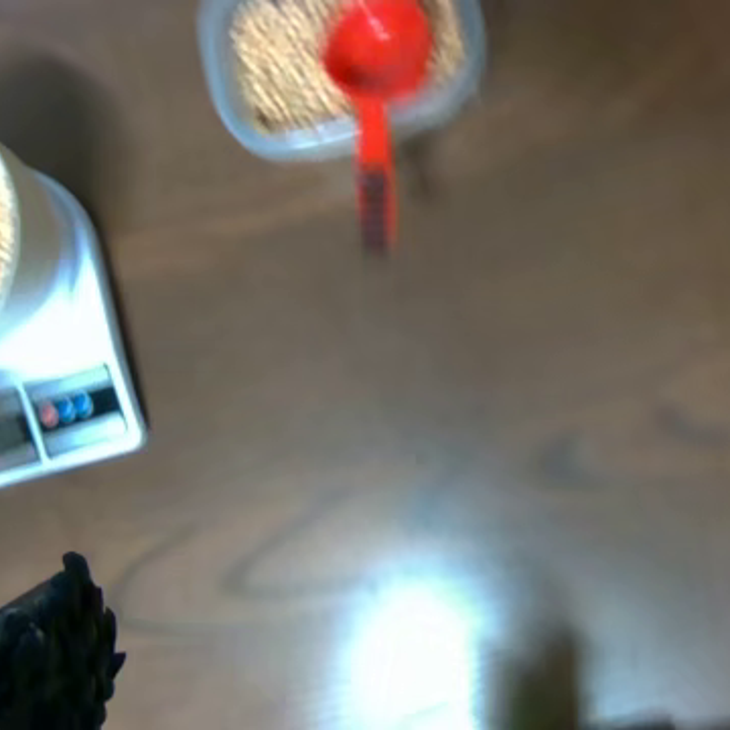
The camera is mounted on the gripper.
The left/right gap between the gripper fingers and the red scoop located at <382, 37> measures 0.7 inches to the left.
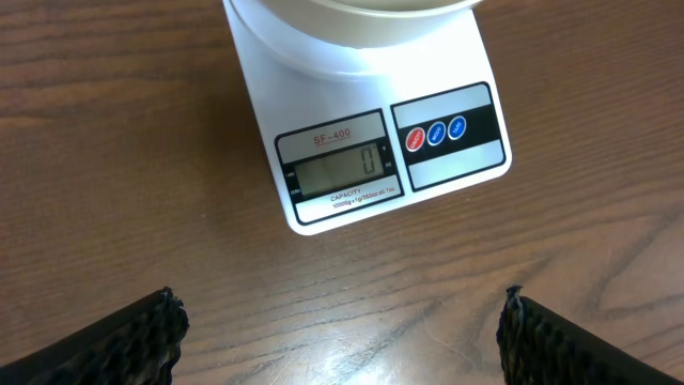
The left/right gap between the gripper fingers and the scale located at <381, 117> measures 0.9 inches to the right.
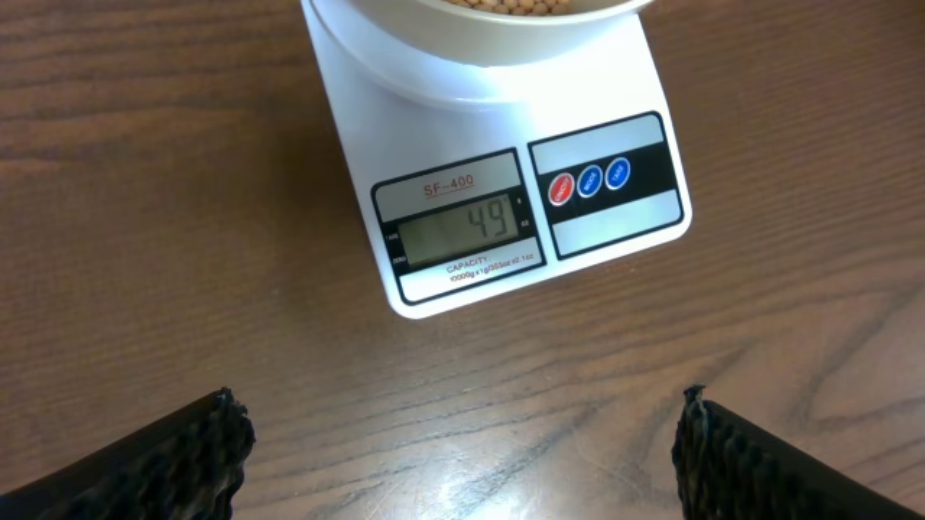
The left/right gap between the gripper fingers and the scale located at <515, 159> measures 0.9 inches to the right.
